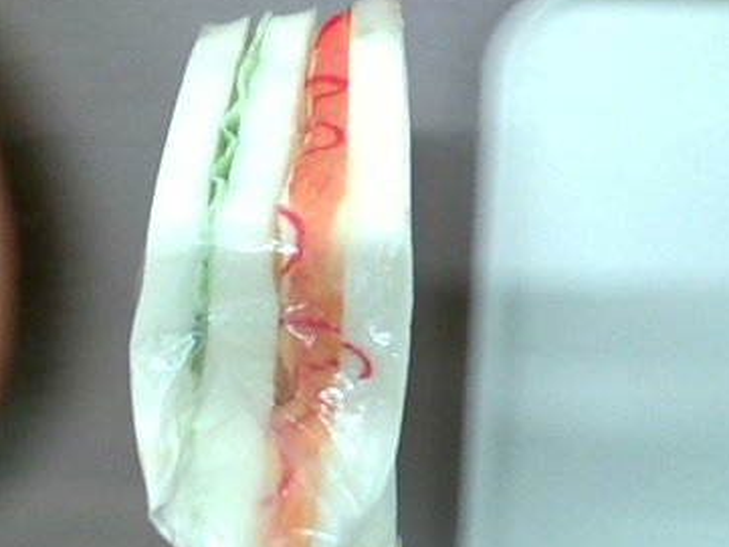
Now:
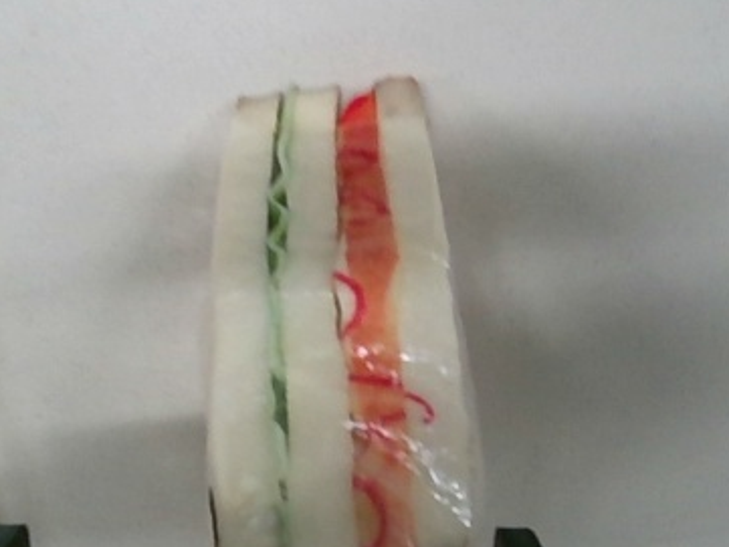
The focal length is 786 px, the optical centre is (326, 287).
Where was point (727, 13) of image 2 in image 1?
out of view
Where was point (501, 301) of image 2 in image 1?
out of view
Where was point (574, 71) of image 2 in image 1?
out of view
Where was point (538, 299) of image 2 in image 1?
out of view
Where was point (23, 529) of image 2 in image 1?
on the gripper
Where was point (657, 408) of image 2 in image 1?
out of view
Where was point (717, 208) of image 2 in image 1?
out of view
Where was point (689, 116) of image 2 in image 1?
out of view
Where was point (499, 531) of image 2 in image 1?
on the gripper
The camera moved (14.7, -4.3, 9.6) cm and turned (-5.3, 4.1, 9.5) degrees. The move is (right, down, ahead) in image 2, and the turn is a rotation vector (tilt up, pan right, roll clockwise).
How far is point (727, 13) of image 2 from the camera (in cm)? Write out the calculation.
Match in image 1: out of view, so can't triangulate
Estimated depth: about 19.3 cm
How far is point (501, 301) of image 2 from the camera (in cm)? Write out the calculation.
Match in image 1: out of view, so can't triangulate
Estimated depth: about 21.4 cm
